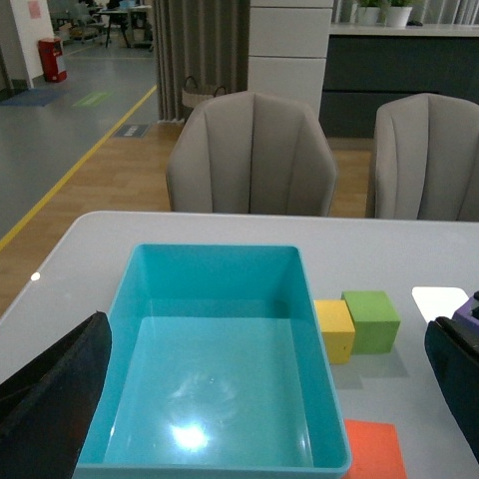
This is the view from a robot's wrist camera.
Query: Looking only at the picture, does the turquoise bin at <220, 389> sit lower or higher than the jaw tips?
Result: lower
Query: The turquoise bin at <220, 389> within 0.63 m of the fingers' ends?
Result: yes
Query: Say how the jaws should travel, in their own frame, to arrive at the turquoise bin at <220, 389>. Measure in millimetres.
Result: left by 20, down by 337, forward by 264
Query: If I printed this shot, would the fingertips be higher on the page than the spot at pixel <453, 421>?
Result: yes
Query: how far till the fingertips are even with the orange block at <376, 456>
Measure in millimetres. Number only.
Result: 140
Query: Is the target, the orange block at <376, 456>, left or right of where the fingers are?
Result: right
